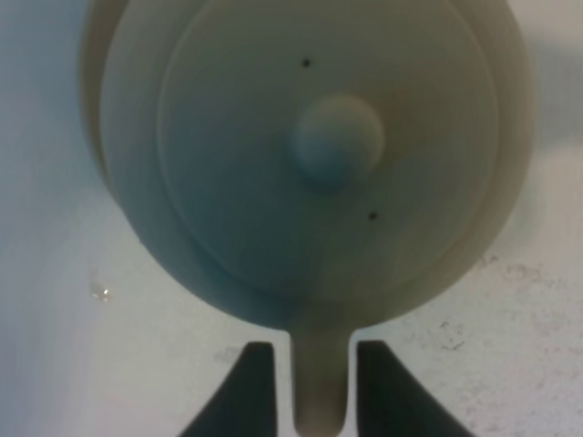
Q: What depth does the camera see pixel column 128, row 248 at? A rough figure will do.
A: The distance from the camera to pixel column 128, row 248 is 0.17m.
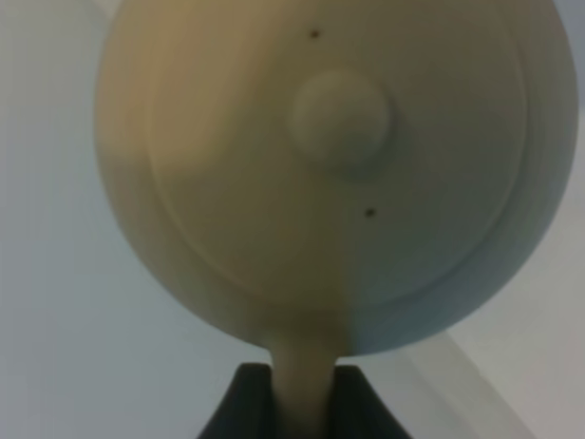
Q: What depth does the camera see pixel column 137, row 285 at? A rough figure will do.
A: The distance from the camera to pixel column 137, row 285 is 0.28m.
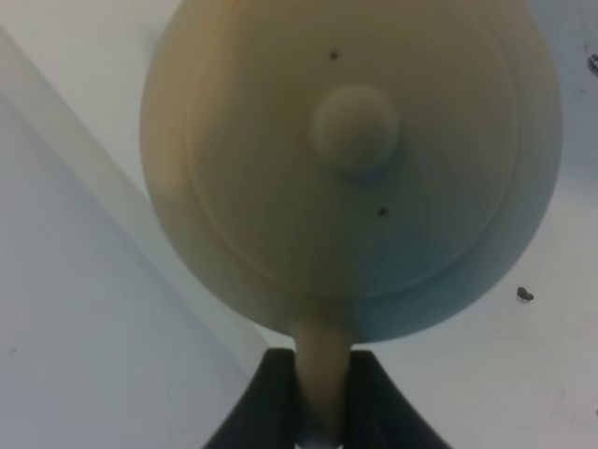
Q: What depth does the camera see pixel column 52, row 246 at? A rough figure will do.
A: The distance from the camera to pixel column 52, row 246 is 0.32m.
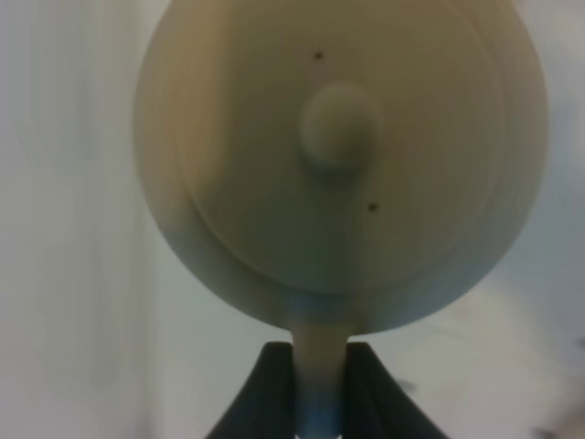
Q: What depth does the camera see pixel column 536, row 40 at? A rough figure will do.
A: The distance from the camera to pixel column 536, row 40 is 0.24m.
